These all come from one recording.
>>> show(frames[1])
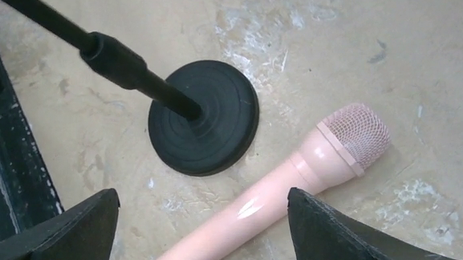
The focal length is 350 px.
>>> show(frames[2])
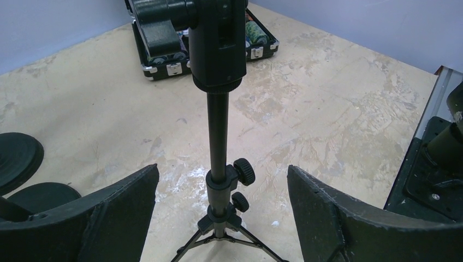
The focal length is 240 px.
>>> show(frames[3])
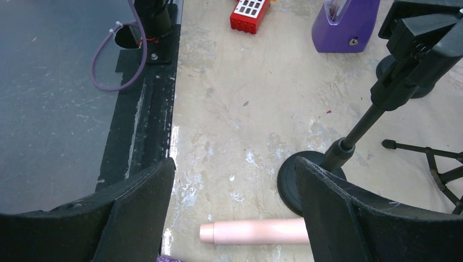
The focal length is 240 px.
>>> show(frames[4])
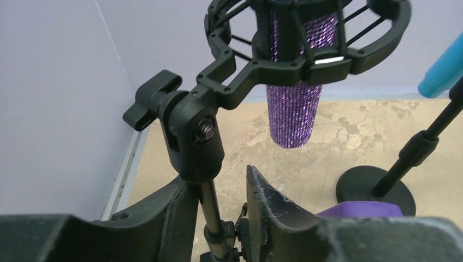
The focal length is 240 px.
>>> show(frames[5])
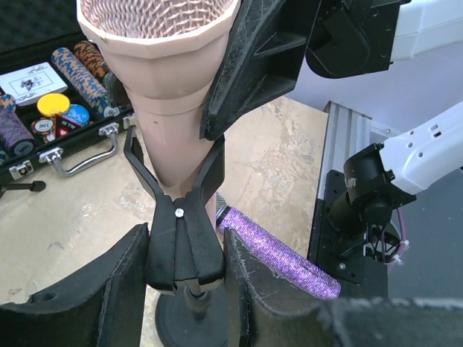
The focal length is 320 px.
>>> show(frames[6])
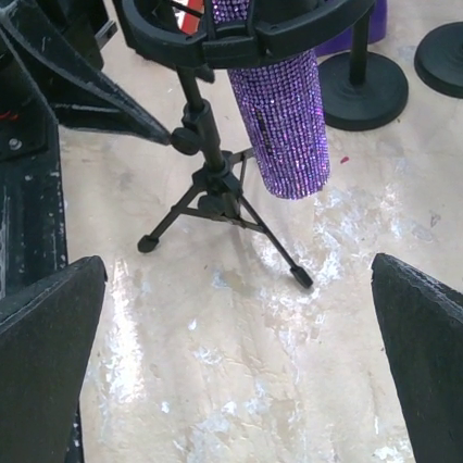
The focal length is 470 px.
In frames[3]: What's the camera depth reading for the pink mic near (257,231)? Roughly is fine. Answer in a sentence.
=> The camera depth at the pink mic near (257,231) is 13 in.
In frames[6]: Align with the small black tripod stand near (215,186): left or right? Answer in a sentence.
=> The side of the gripper that the small black tripod stand near (215,186) is on is the left.
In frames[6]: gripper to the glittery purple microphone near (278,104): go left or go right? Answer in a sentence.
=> The glittery purple microphone near (278,104) is positioned to the gripper's right.
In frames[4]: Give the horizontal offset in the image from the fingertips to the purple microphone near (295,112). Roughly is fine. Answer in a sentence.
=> The lateral shift required before the jaws line up with the purple microphone near (295,112) is 2 in right.
